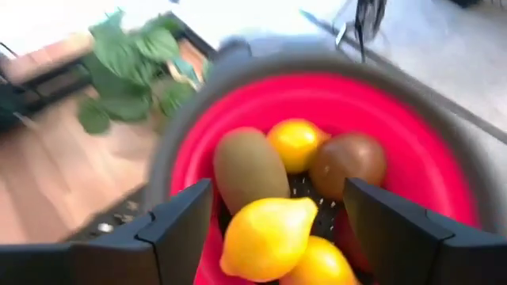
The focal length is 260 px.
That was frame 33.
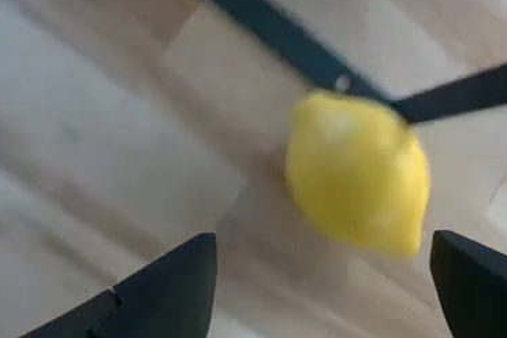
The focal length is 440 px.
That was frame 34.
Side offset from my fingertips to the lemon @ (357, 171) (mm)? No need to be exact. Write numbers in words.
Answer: nine millimetres right
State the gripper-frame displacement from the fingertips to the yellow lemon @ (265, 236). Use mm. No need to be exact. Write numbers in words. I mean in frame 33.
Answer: seven millimetres left, thirty-eight millimetres down and fourteen millimetres forward
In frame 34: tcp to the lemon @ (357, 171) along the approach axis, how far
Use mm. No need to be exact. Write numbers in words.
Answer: twenty-five millimetres
